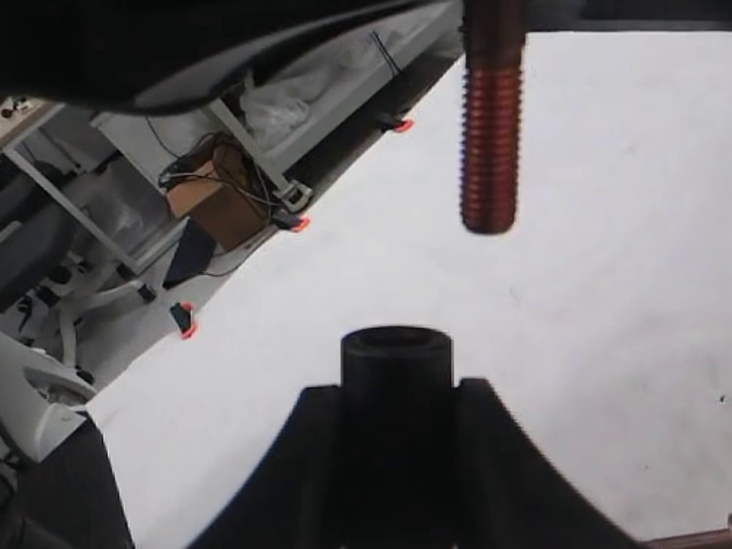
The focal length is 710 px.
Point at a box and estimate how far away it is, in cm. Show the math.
Location: (207, 197)
Endpoints: (195, 170), (253, 235)
Span in the image = sqrt((253 - 195)**2 + (235 - 170)**2) = 87 px
Actual span ~ 30.0 cm
Distance = focal length * actual span / span in the image = 710 * 30.0 / 87 = 244.8 cm
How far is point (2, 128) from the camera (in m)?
2.580
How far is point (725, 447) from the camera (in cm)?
34.1
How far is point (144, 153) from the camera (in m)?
2.708
